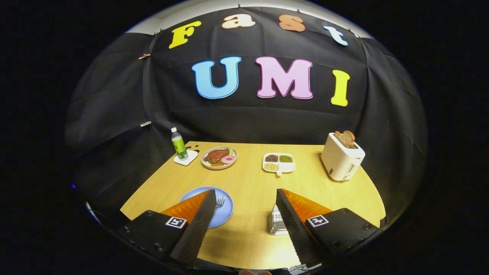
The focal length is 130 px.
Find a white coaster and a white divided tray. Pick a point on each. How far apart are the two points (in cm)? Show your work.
White coaster: pixel (192, 154), depth ≈ 74.3 cm
White divided tray: pixel (285, 166), depth ≈ 56.3 cm
Gap in the image plane ≈ 53.2 cm
Depth gap = 74.3 - 56.3 = 18.0 cm
Total distance = √(gap in the image plane² + depth gap²) = √(53.2² + 18.0²) = 56.2 cm
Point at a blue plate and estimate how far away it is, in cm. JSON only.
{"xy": [223, 213], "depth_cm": 35.2}
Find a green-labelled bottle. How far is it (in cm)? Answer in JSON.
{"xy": [177, 140], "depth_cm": 62.8}
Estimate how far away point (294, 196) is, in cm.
11.8
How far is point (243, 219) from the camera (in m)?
0.33
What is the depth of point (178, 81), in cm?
71.1
